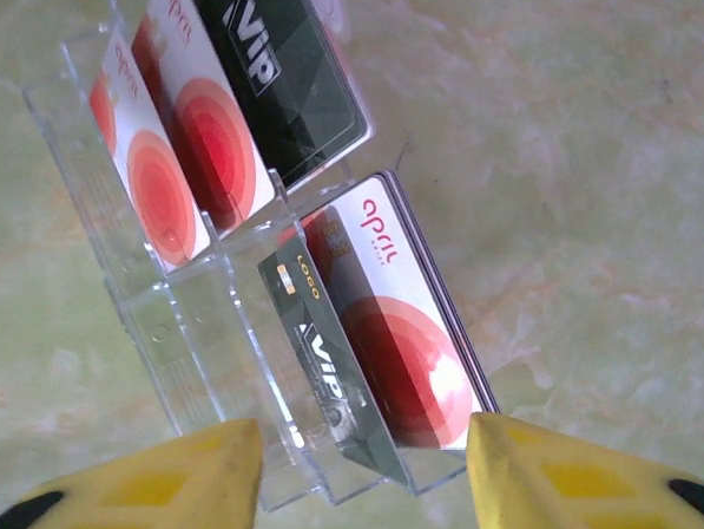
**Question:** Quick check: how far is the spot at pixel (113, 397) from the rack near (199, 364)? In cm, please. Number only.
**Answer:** 4.2

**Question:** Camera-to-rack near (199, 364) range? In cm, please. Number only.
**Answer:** 22.4

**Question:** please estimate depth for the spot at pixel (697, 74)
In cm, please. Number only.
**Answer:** 30.3

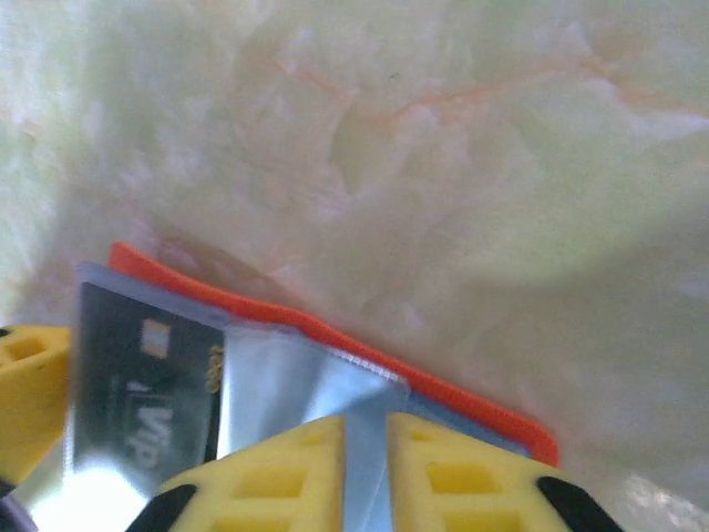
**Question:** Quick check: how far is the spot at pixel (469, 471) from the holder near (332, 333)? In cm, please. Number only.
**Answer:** 5.5

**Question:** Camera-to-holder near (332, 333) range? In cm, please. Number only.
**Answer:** 11.7

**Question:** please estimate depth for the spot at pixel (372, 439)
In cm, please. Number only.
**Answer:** 10.9

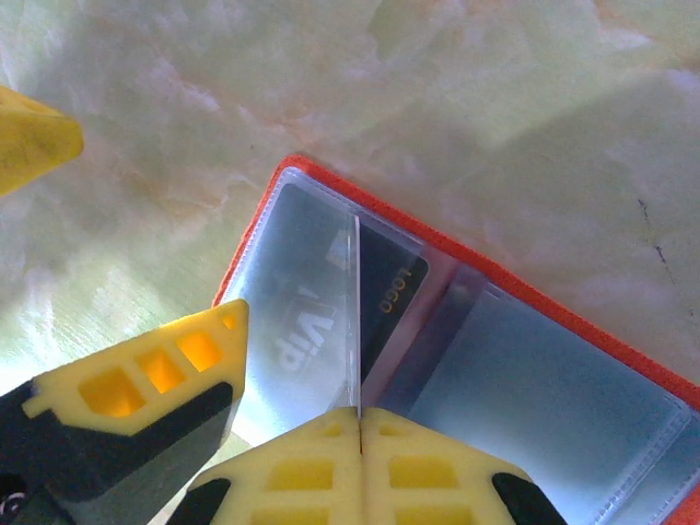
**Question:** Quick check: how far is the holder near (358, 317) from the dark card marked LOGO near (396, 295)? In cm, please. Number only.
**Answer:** 1.4

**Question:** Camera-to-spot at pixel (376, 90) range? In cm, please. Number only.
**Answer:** 13.5

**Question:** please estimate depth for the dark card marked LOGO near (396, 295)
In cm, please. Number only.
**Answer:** 12.6

